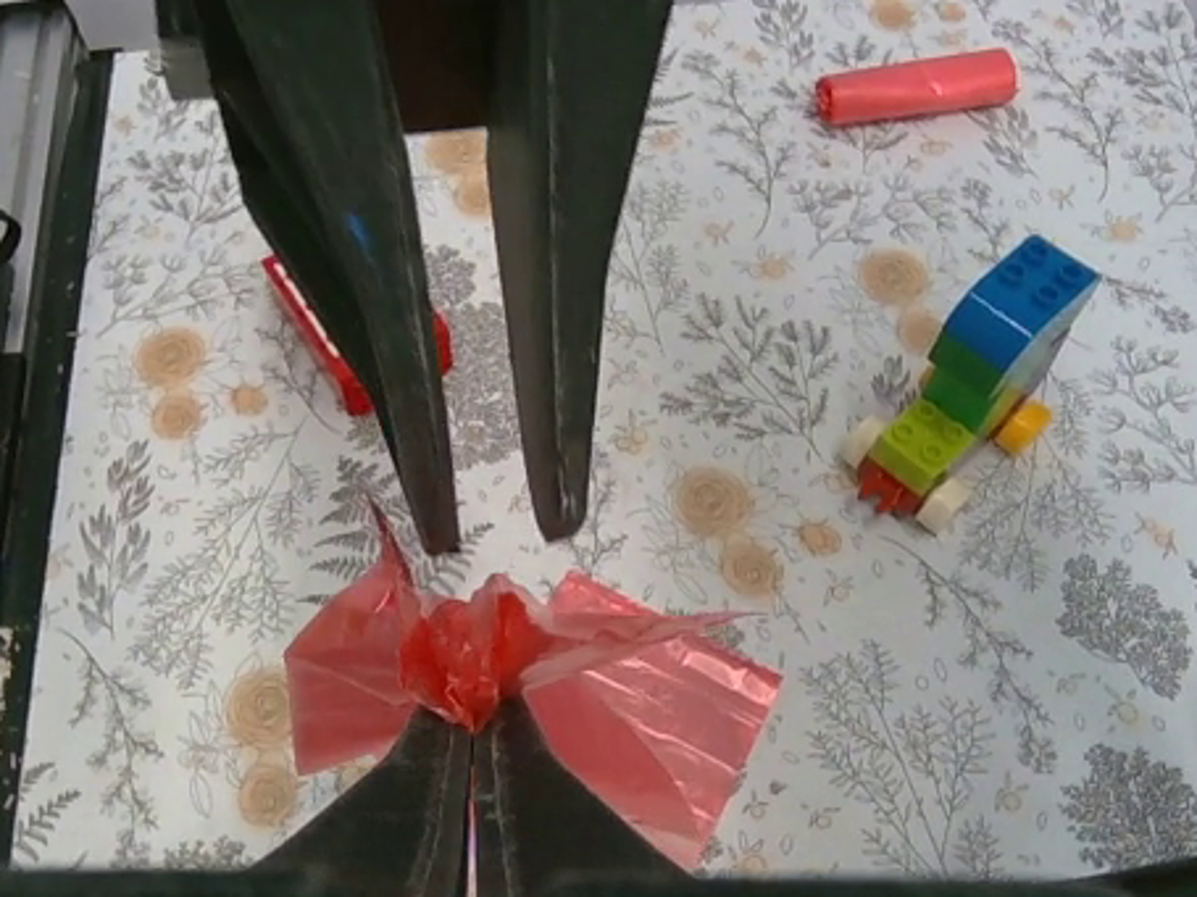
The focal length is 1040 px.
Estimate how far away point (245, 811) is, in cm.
45.9
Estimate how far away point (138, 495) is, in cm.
53.2
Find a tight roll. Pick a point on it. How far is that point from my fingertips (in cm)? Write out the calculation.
Where the fingertips would meet: at (475, 697), depth ≈ 14.9 cm
Tight roll: at (943, 85), depth ≈ 61.4 cm
Forward = object depth - fingertip depth = 61.4 - 14.9 = 46.5 cm
Right of the fingertips ≈ 27.6 cm
Down from the fingertips ≈ -30.6 cm
Straight-line distance = √(forward² + right² + down²) = √(46.5² + 27.6² + (-30.6)²) = 62.1 cm
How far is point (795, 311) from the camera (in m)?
0.567
